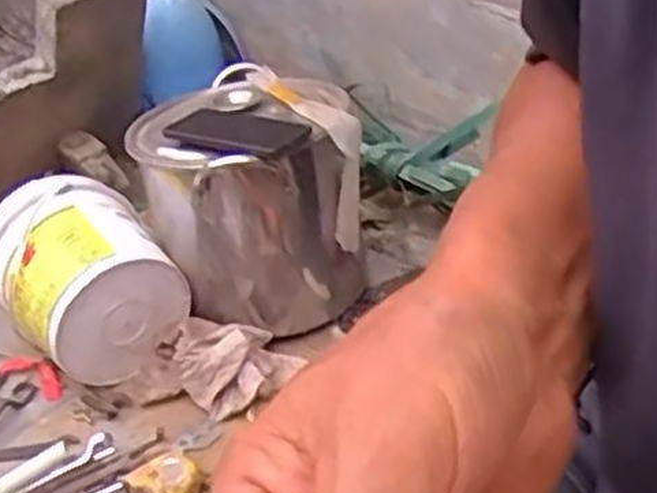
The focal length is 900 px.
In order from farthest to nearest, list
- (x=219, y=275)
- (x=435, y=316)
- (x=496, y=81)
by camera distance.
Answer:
(x=496, y=81) → (x=219, y=275) → (x=435, y=316)

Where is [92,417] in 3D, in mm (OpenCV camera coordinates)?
(-279, 202, 1075)

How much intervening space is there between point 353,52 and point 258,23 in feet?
0.814

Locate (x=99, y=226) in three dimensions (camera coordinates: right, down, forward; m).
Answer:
(-0.272, -0.024, 1.077)

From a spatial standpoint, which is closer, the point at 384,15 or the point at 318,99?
the point at 318,99

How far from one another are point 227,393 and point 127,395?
0.136m

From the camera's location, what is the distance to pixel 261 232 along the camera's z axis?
45.23 inches

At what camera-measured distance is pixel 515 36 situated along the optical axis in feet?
4.073

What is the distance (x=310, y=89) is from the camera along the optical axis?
116.0 cm

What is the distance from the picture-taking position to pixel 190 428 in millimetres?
1029

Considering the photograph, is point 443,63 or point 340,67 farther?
point 340,67

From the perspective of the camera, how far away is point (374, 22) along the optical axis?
4.315 feet

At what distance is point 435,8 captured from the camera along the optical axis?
1262mm

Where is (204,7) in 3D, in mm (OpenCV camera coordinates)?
(-207, -399, 1513)

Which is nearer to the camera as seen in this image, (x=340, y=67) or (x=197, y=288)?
(x=197, y=288)

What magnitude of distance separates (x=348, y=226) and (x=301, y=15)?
0.500 meters

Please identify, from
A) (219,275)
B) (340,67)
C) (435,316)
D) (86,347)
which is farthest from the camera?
(340,67)

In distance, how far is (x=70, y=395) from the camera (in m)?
1.105

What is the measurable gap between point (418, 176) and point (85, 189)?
0.442 metres

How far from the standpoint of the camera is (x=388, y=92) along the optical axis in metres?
1.364

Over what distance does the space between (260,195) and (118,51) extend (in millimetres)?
463

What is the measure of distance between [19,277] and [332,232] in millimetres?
365

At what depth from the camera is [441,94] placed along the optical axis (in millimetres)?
1396
